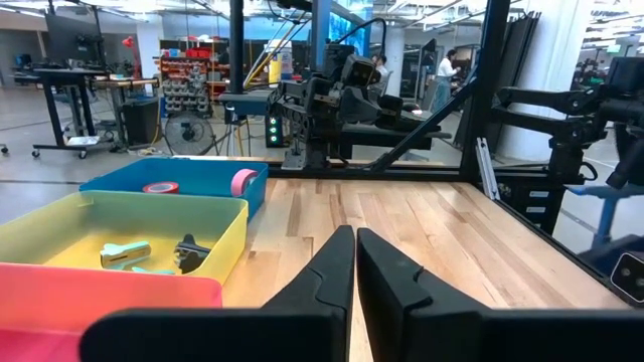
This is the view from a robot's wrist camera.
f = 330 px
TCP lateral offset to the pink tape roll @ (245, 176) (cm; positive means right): -12
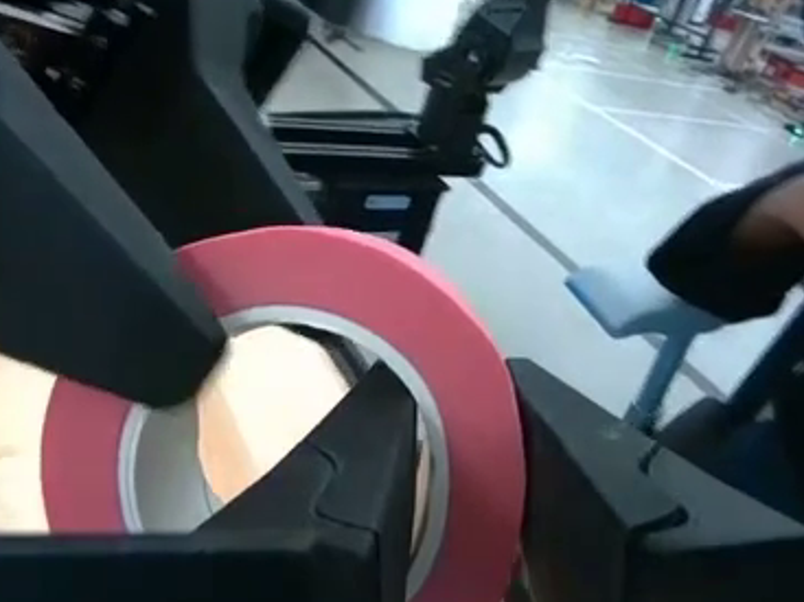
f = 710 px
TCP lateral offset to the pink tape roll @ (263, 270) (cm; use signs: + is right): -3
